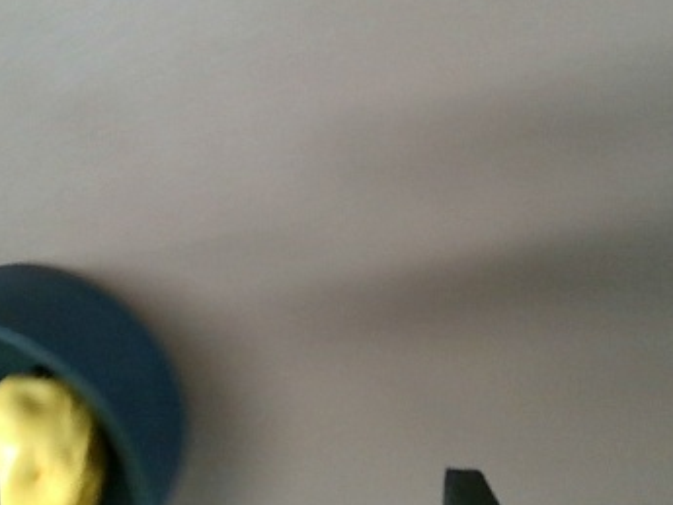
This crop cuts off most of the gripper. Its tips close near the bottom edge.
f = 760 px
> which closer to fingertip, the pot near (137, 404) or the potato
The pot
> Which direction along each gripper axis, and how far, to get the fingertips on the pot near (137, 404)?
4.8 cm left, 4.2 cm down, 15.8 cm forward
